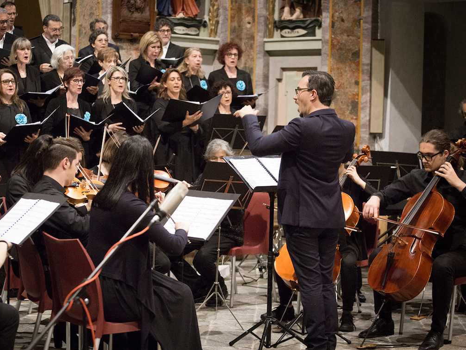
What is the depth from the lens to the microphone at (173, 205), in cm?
445.3
